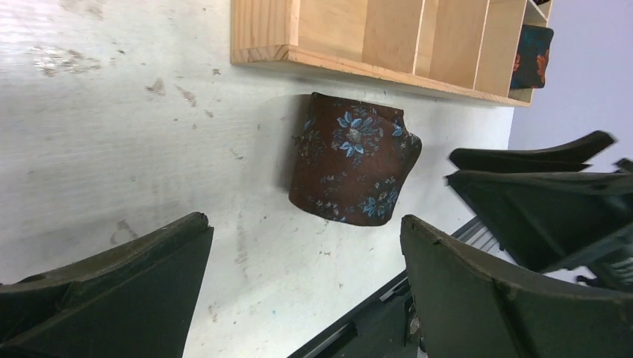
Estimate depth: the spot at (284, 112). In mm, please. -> It's about 211 millimeters away.
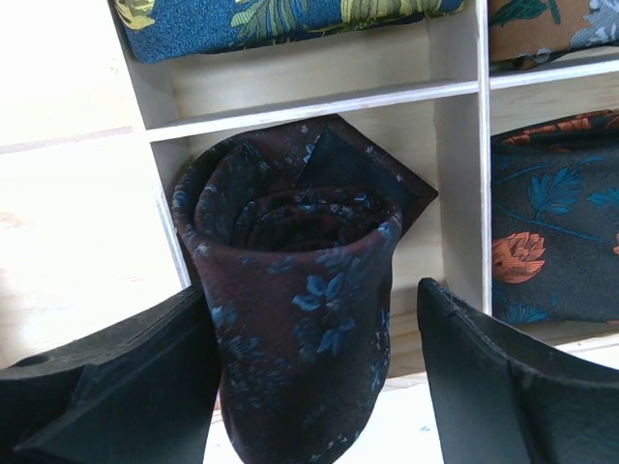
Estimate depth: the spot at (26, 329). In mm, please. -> It's about 206 millimeters away.
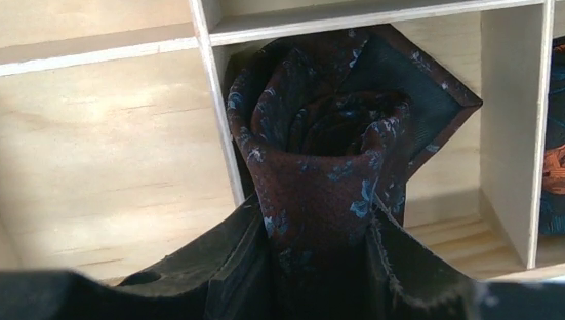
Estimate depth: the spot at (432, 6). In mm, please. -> It's about 130 millimeters away.
